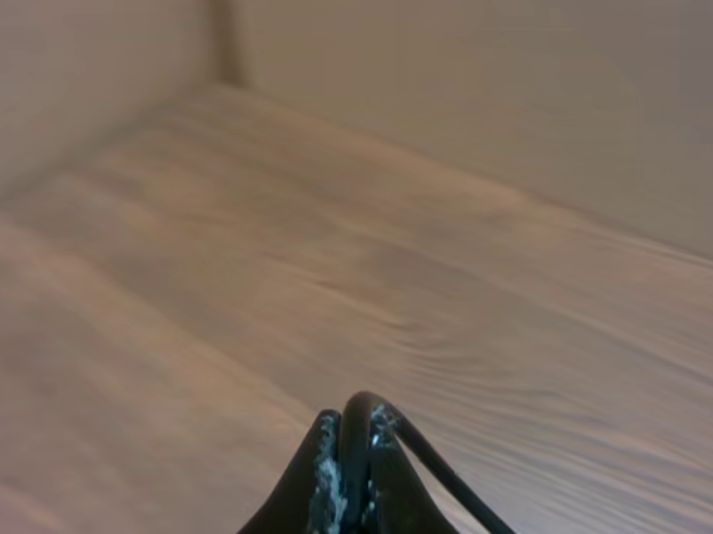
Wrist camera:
Pixel x=124, y=490 sits 34.6 centimeters from the camera.
Of the two, pixel x=24, y=166 and pixel x=434, y=439, the farther is pixel x=24, y=166.
Of pixel x=510, y=430 and pixel x=54, y=325, nearest the camera position is pixel x=510, y=430.
The vector from pixel x=24, y=166 to pixel x=577, y=405 has a length of 65.5 centimeters.
The vector from pixel x=54, y=325 to pixel x=434, y=439 has a length of 35.6 centimeters.
